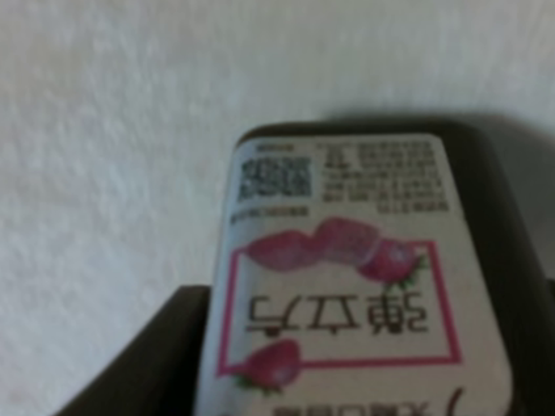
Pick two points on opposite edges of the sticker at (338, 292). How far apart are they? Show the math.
Real size ≈ 3.2 cm
Endpoints: (213, 292), (486, 292)
Size in the image = 486 − 213 = 273 px
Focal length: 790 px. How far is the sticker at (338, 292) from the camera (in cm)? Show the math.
Distance from the camera = focal length × real size ÷ size in the image = 790 × 3.2 ÷ 273 = 9.3 cm
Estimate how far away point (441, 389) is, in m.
0.081
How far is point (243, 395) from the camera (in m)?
0.081
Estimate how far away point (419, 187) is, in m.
0.108
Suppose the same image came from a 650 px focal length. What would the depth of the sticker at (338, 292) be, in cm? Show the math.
Distance from the camera = focal length × real size ÷ size in the image = 650 × 3.2 ÷ 273 = 7.6 cm
